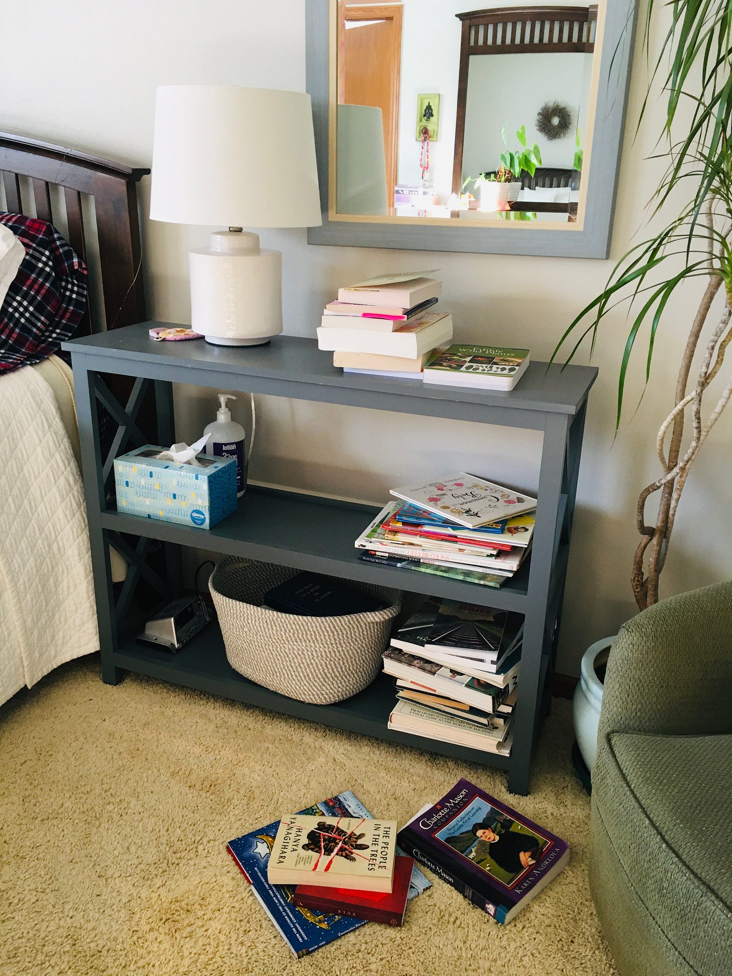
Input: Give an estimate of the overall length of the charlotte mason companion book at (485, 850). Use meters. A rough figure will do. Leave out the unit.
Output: 0.2
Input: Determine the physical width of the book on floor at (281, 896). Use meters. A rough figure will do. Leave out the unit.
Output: 0.2
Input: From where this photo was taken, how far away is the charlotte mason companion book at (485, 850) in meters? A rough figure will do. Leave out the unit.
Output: 1.8
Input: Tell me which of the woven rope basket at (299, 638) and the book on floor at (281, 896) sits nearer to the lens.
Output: book on floor
